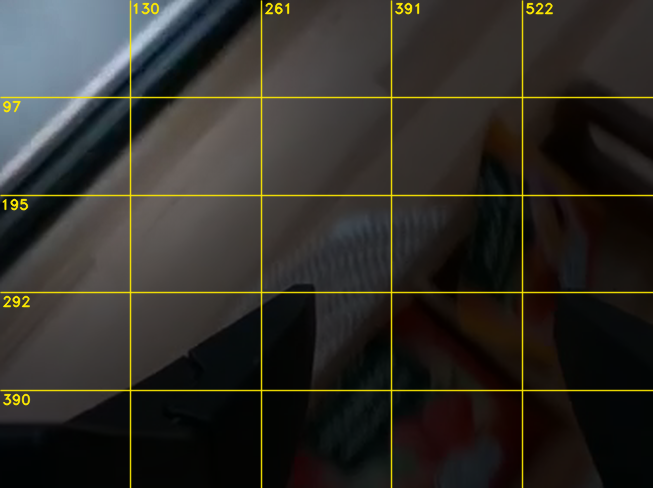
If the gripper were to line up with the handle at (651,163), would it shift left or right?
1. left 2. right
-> 2. right
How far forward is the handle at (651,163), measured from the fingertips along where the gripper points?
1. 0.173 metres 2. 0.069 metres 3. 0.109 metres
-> 2. 0.069 metres
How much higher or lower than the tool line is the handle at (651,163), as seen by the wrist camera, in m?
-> 0.013 metres up.
